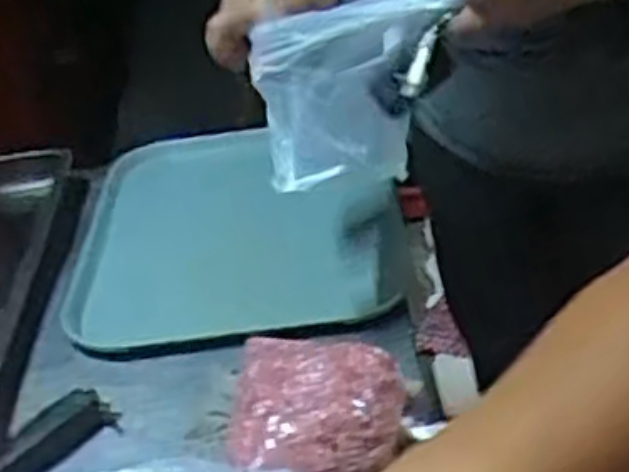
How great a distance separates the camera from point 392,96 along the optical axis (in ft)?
2.614

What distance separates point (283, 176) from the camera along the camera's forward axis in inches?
33.45

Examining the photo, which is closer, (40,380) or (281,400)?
(281,400)

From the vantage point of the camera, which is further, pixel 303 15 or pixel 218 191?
pixel 218 191

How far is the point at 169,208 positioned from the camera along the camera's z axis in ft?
4.586

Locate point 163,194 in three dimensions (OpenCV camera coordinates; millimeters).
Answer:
(-203, -55, 1368)

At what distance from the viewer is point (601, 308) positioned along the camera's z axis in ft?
1.220

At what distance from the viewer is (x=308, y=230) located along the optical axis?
61.90 inches

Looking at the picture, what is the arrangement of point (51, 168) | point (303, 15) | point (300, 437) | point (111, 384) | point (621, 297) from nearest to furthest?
point (621, 297) → point (300, 437) → point (303, 15) → point (111, 384) → point (51, 168)

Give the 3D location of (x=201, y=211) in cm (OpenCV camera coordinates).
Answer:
(-15.7, -3.4, 141.9)

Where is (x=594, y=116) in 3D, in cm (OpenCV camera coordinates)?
(23.8, -10.1, 84.0)

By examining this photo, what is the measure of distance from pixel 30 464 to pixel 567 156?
0.528 metres

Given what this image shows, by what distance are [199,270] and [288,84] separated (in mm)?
694

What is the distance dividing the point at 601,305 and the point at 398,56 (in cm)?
47.3

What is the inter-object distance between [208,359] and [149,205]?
1.579ft

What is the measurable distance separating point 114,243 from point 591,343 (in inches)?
43.61

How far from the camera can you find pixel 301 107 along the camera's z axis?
84.6 cm

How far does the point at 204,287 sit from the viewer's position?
153.2 centimetres

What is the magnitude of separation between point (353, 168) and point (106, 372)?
0.294 m

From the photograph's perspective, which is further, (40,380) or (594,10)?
(40,380)

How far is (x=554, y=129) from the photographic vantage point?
860mm

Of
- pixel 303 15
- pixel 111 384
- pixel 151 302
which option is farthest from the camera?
pixel 151 302

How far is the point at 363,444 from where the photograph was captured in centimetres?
75.4
